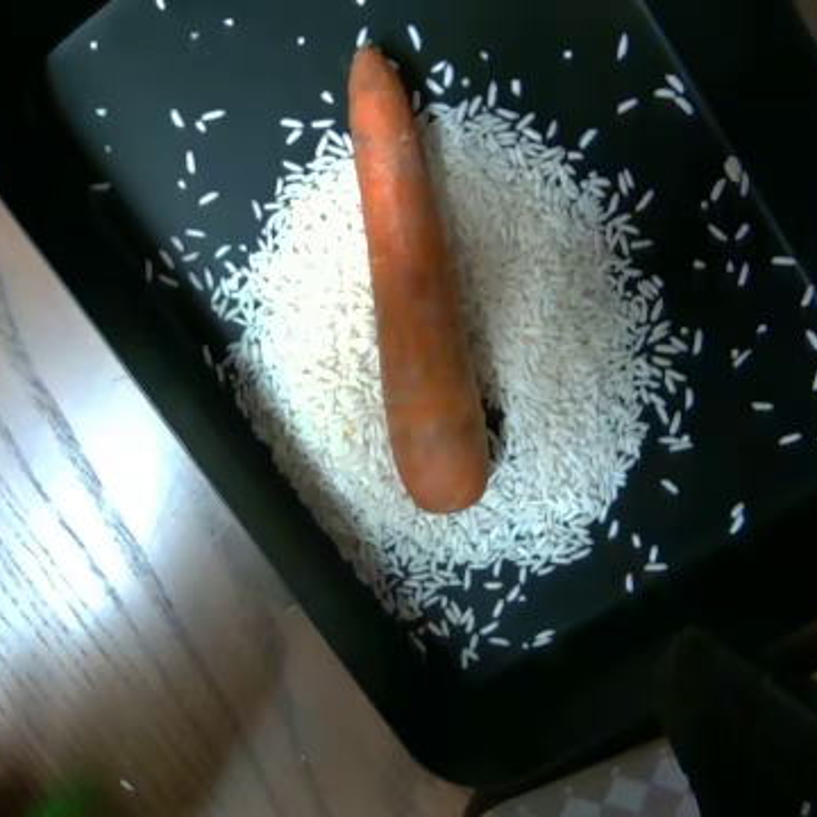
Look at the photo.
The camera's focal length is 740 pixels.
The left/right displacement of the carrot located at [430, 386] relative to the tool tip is 1.4 inches to the right.
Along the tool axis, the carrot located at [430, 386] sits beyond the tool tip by 4.6 inches.
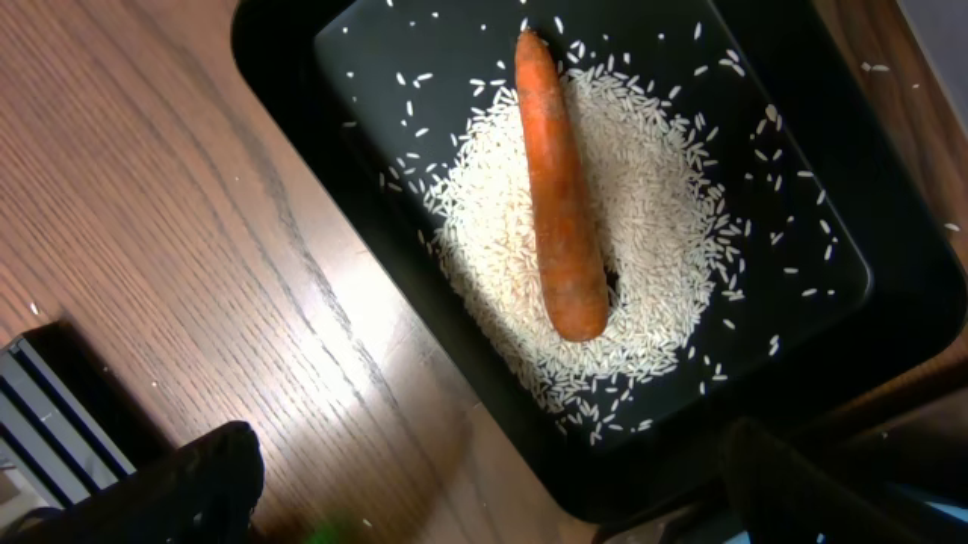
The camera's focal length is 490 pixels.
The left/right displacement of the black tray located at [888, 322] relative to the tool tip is 7.0 inches to the right.
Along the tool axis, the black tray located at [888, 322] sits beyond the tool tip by 4.5 inches.
